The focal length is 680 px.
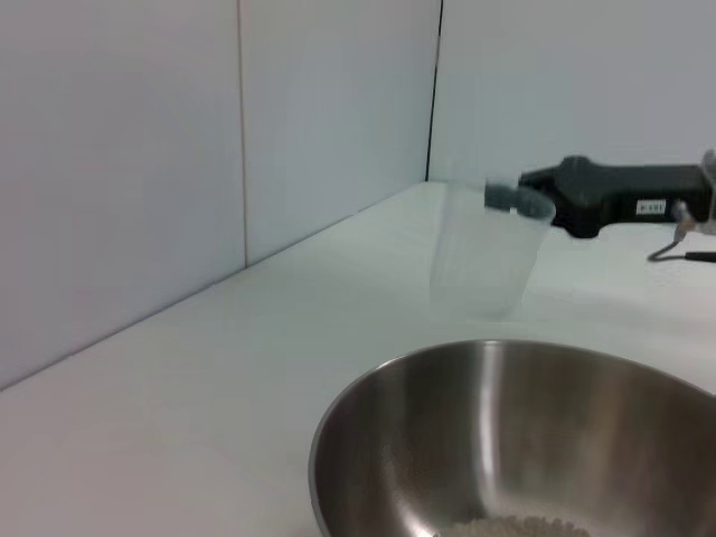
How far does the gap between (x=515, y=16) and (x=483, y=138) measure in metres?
0.158

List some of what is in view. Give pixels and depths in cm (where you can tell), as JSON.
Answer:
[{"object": "clear grain cup", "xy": [487, 257]}, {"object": "grey panelled wall", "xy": [135, 168], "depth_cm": 53.5}]

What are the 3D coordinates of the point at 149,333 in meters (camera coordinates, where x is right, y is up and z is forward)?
(-0.167, -0.052, 0.568)

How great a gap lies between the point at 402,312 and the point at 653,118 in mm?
436

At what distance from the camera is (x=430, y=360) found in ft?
1.285

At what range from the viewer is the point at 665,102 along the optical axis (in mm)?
807

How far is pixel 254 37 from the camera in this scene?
24.08 inches

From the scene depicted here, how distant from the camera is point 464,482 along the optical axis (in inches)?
15.39

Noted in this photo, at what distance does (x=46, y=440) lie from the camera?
0.442m

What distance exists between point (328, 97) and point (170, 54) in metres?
0.229

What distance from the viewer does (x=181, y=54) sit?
1.789 feet

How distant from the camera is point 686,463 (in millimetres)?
354

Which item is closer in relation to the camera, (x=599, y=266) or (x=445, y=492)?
(x=445, y=492)

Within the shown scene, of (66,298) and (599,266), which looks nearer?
(66,298)

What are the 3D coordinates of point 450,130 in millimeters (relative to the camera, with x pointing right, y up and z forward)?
(139, 198, 954)

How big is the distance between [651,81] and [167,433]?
0.678 meters

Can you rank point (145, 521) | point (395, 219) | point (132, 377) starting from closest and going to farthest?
point (145, 521) < point (132, 377) < point (395, 219)

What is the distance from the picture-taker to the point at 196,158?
0.588m
